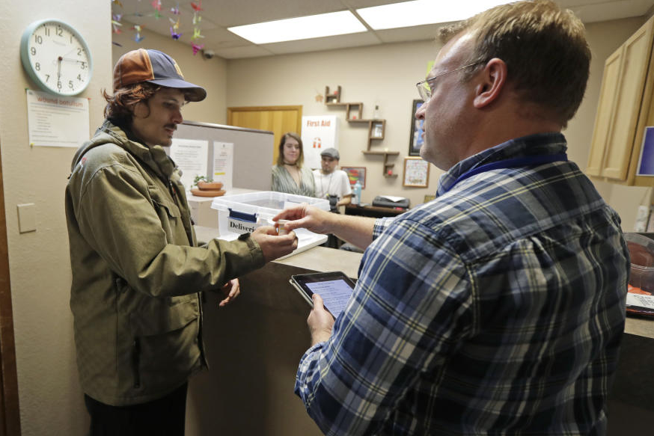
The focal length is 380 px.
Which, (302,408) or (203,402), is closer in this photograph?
(302,408)

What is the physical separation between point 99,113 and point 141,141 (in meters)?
0.83

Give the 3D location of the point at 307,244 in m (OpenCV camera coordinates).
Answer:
(-0.07, 0.10, 1.36)

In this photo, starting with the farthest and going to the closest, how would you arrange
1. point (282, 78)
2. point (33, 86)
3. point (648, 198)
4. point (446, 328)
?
point (282, 78)
point (648, 198)
point (33, 86)
point (446, 328)

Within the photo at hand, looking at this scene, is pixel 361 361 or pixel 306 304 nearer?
pixel 361 361

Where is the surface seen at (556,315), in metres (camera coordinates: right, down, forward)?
(0.30, 0.13, 0.50)

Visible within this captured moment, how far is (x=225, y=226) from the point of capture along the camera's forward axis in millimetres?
1427

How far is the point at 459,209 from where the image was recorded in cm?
50

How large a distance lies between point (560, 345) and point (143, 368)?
3.20 ft

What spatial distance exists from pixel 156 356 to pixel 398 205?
3.77 metres

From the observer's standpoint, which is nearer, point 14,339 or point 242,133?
point 14,339

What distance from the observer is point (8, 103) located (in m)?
1.38

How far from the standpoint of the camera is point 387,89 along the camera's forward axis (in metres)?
4.85

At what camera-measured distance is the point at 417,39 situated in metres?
4.56

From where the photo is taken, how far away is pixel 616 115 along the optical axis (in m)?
2.56

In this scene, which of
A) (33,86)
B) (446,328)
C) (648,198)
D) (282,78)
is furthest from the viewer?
(282,78)

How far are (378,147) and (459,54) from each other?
446 cm

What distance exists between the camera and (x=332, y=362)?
547 mm

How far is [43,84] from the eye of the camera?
146cm

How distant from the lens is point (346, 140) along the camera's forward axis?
16.9 ft

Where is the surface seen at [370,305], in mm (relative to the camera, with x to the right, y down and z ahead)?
(59, 118, 513)

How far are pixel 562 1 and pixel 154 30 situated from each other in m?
4.31

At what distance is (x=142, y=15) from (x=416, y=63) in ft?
10.2
